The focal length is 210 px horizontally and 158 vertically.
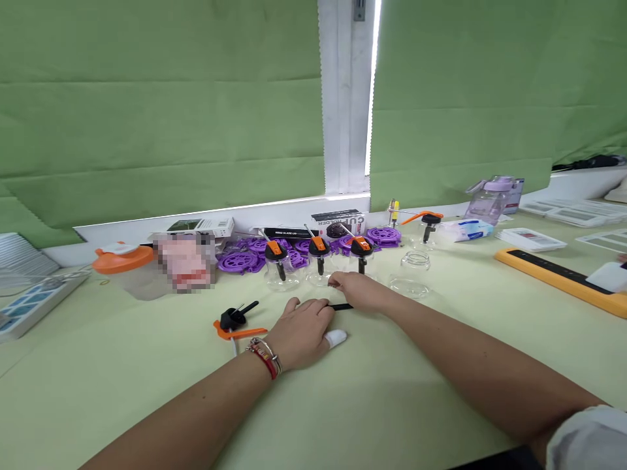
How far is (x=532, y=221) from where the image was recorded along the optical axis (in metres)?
0.695

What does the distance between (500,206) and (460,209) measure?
0.157 metres

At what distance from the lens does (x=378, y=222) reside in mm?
696

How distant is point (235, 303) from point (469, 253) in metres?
0.579

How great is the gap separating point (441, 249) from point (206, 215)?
643 millimetres

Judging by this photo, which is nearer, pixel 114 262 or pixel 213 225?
pixel 114 262

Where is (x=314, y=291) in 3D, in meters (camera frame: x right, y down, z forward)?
(0.003, 0.157, 0.440)

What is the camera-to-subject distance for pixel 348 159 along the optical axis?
0.638m

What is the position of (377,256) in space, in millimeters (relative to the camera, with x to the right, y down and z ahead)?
(175, 80, 571)

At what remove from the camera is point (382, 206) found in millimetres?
674

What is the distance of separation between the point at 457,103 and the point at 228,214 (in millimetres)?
737

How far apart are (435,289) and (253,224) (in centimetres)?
50.8

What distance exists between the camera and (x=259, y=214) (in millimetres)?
620

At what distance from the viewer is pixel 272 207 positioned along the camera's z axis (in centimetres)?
61.9

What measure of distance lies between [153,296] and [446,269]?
64.6cm

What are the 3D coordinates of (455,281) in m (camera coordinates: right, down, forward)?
(0.293, 0.127, 0.428)

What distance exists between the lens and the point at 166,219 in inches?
22.38

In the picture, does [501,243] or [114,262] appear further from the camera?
[501,243]

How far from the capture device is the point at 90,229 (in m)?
0.566

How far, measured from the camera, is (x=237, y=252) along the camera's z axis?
57.6 centimetres
